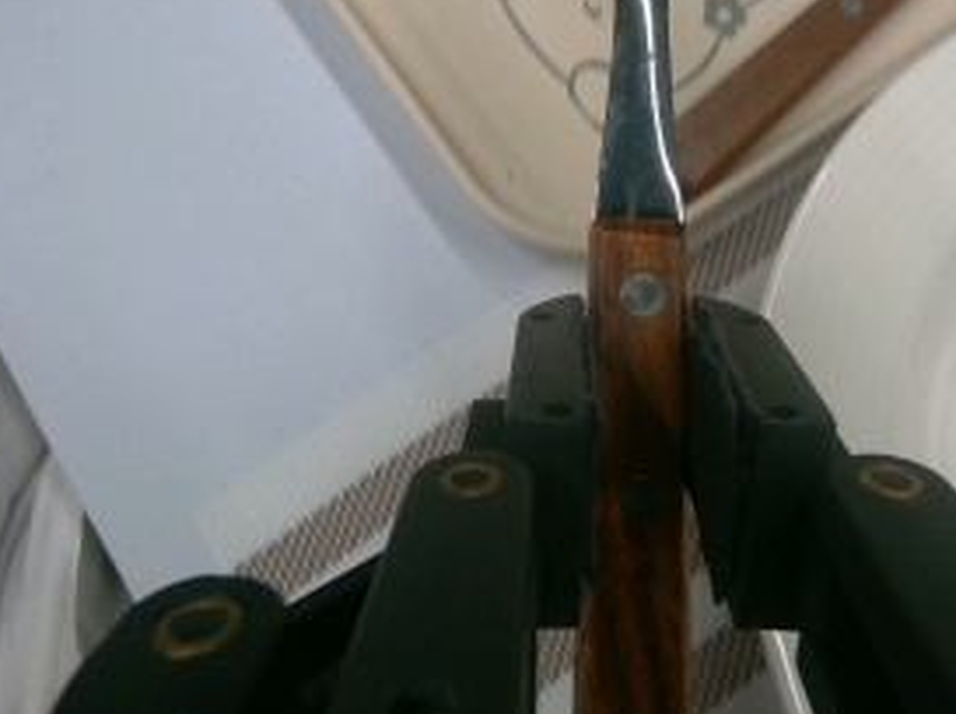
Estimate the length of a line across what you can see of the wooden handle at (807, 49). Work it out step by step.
Real span ≈ 1.4 cm
Edges: (786, 28), (828, 70)
Span in pixels = √((828 − 786)² + (70 − 28)²) = 59 px
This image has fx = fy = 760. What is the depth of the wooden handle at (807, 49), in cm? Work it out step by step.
Depth = focal length × real span ÷ span in pixels = 760 × 1.4 ÷ 59 = 18.0 cm
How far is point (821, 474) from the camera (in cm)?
7.5
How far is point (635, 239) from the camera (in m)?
0.10
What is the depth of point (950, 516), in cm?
6.6
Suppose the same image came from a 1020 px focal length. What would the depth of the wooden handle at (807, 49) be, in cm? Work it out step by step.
Depth = focal length × real span ÷ span in pixels = 1020 × 1.4 ÷ 59 = 24.2 cm
